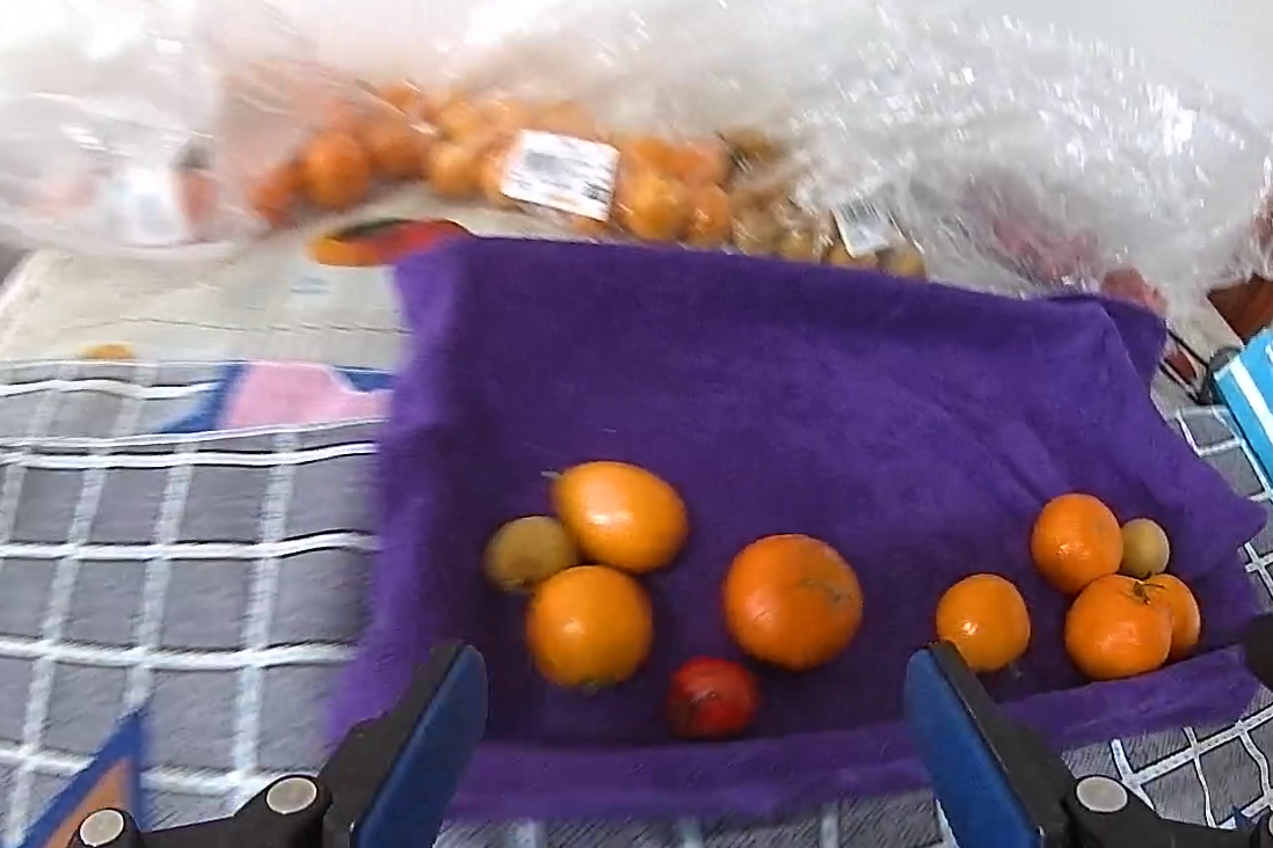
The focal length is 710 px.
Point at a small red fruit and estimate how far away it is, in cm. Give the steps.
Position in the image: (711, 694)
Edges: (668, 697), (758, 697)
Apparent size = 758 − 668 = 90 px
Real size ≈ 2.4 cm
Depth = focal length × real size / apparent size = 710 × 2.4 / 90 = 18.9 cm
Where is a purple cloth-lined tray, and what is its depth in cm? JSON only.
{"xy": [904, 422], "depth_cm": 29.3}
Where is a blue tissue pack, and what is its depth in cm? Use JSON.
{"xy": [1265, 407], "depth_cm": 33.4}
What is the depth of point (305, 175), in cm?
29.8
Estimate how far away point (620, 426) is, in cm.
25.8
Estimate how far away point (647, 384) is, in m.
0.274
